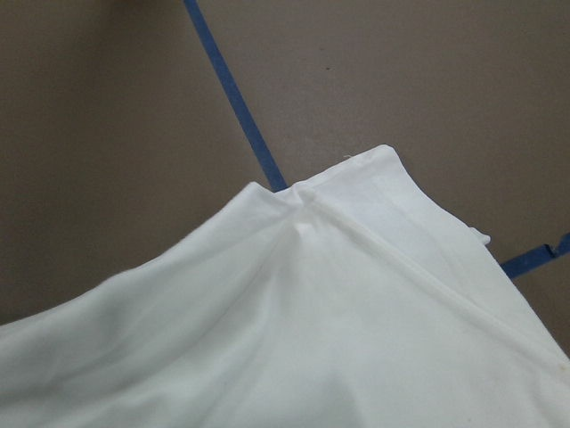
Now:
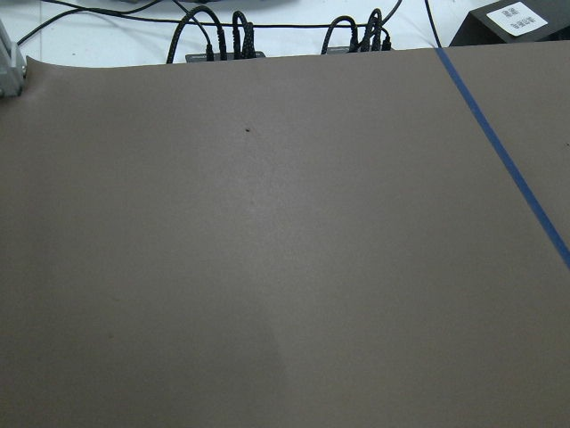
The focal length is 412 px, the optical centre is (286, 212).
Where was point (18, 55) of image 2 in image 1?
out of view
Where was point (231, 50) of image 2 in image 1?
out of view
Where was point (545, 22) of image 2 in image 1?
out of view
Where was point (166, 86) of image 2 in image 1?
out of view
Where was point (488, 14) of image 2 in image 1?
out of view
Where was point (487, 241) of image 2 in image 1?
out of view
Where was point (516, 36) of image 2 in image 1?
out of view
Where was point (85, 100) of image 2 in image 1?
out of view
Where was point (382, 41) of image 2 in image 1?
out of view
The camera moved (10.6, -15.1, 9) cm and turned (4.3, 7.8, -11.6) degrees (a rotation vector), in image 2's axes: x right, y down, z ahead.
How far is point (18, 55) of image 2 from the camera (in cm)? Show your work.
Match in image 1: out of view, so can't triangulate
Depth by eye ≈ 29.1 cm
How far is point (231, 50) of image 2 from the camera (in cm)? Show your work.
Match in image 1: out of view, so can't triangulate
Depth by eye ≈ 47.3 cm
